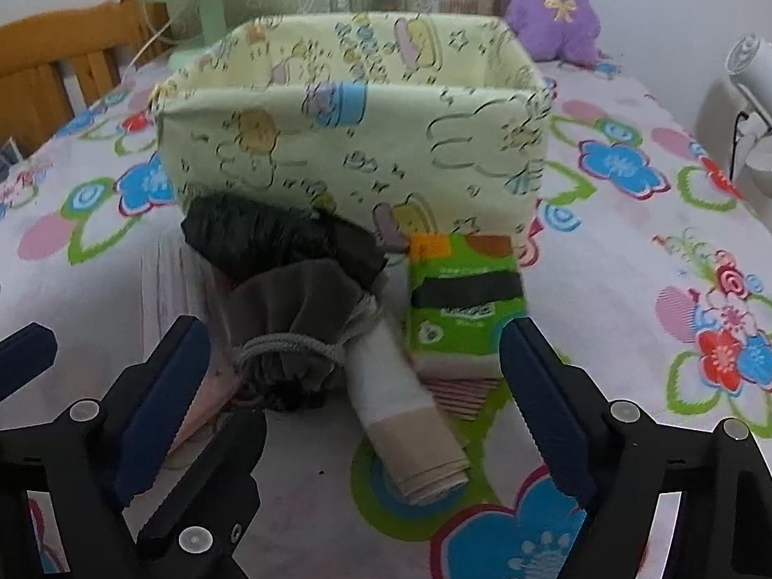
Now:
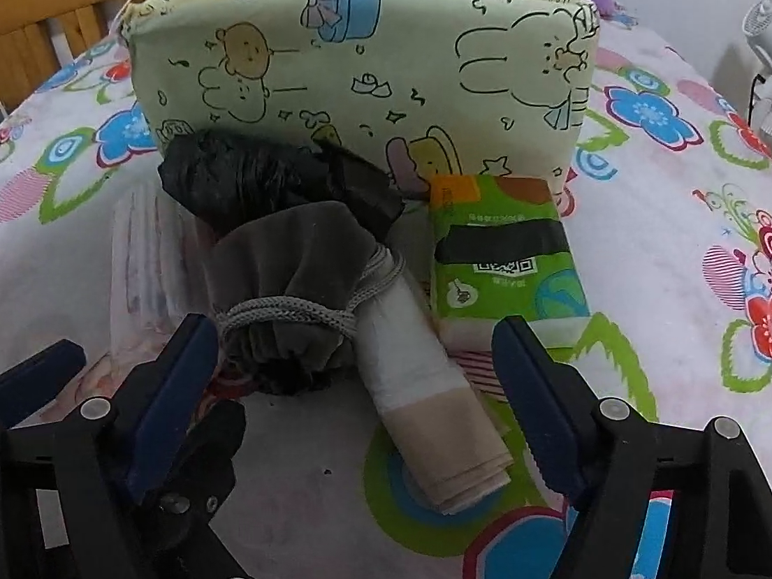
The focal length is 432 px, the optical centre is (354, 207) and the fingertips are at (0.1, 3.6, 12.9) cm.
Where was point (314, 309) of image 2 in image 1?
[312, 343]
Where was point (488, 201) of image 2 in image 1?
[457, 256]
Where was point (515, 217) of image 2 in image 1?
[480, 269]
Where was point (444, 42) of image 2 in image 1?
[419, 127]
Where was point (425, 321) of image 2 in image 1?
[401, 354]
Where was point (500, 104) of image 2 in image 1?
[467, 175]
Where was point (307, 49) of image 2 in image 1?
[307, 132]
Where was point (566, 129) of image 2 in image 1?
[525, 194]
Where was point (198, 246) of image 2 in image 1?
[216, 291]
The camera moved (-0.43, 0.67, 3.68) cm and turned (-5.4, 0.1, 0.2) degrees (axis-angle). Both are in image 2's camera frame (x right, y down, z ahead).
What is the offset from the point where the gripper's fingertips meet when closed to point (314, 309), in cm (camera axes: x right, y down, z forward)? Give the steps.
Same point in image 1: (312, 343)
Lens distortion: small
With the camera's turn undone = (312, 343) rotated by (5.4, -0.1, -0.2) degrees = (313, 300)
Parallax in y = 300 − 309 = -9 px, too small to triangulate
Estimated depth ≈ 11.5 cm
Right of the camera = (x − centre x) × depth / focal length = (314 − 354) × 11.5 / 432 = -1.1 cm
Down from the camera = (y − centre y) × depth / focal length = (309 − 207) × 11.5 / 432 = 2.7 cm
From the fingertips = (right, down, depth) − fingertips = (-1.1, 2.7, 11.5) − (0.1, 3.6, 12.9) = (-1.2, -0.9, -1.4) cm
Between the fingers? maybe
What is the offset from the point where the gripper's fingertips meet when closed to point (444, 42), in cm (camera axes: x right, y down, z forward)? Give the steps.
Same point in image 1: (419, 127)
Lens distortion: too large to triangulate
Estimated depth ≈ 14.2 cm
Right of the camera ≈ 3.2 cm
Down from the camera ≈ -5.8 cm
From the fingertips = (right, down, depth) − fingertips = (3.2, -5.8, 14.2) − (0.1, 3.6, 12.9) = (3.1, -9.4, 1.3) cm
Between the fingers? no
